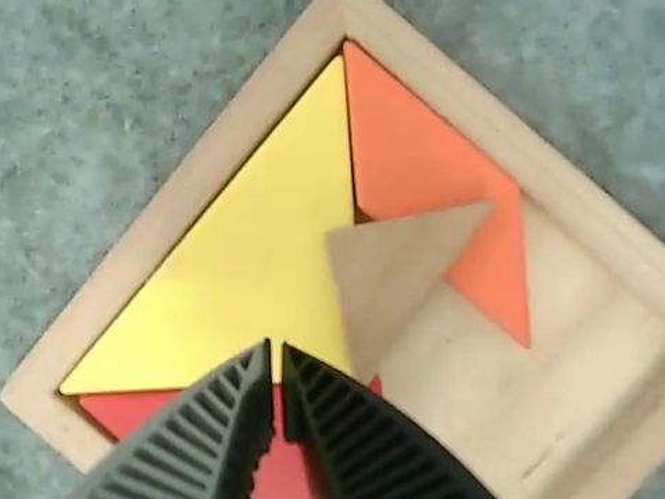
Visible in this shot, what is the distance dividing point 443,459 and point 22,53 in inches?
4.73

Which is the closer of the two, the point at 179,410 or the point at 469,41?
the point at 179,410

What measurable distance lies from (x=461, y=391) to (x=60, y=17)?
0.386ft

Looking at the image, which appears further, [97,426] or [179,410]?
[97,426]

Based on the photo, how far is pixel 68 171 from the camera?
140 millimetres

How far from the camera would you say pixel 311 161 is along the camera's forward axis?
128 millimetres

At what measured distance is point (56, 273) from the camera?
0.464 feet

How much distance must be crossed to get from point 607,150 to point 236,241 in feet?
0.26

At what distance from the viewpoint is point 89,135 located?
0.14m

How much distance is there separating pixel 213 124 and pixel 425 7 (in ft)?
0.17

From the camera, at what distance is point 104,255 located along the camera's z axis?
0.461 feet

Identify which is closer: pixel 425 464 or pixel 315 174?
pixel 425 464

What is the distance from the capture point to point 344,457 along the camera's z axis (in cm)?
9.4

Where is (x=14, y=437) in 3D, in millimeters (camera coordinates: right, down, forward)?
(-74, 43, 145)

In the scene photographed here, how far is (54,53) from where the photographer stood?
0.453 feet

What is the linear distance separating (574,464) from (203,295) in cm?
8.6

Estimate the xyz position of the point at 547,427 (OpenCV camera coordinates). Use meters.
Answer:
(0.046, 0.038, 0.135)

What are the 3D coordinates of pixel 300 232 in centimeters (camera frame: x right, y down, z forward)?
(-0.7, -0.3, 12.9)

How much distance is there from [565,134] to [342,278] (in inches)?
2.21

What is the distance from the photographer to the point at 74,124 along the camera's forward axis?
0.455 feet

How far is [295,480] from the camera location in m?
0.14
